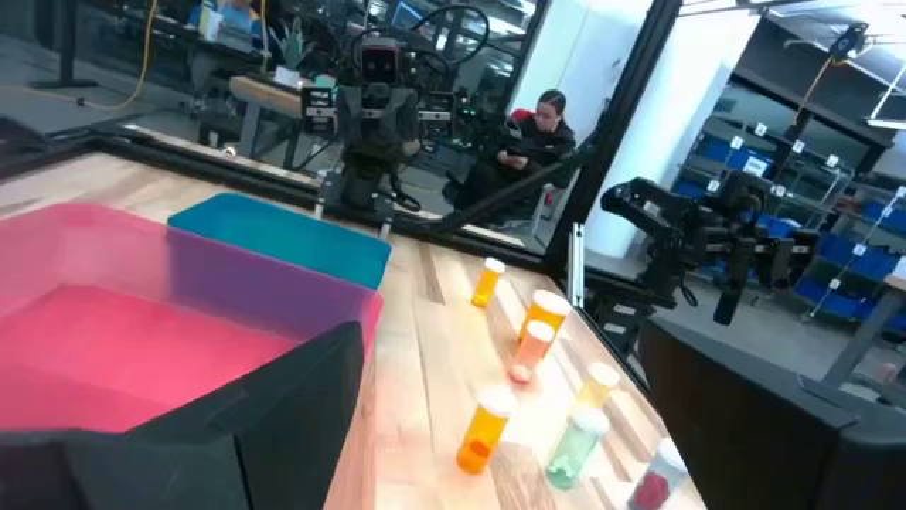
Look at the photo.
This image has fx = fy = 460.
Q: Would a 9 inches advance of the TCP along its approach vector fall short of the white cap at (499, 401)?
A: No
Q: Left or right of the gripper: the small bottle at (589, 424)?
A: Pretty sure it's right.
Q: Along the gripper's pointing direction, how far is the fingertip plane from the small bottle at (589, 424)?
A: I'd say 6.8 inches.
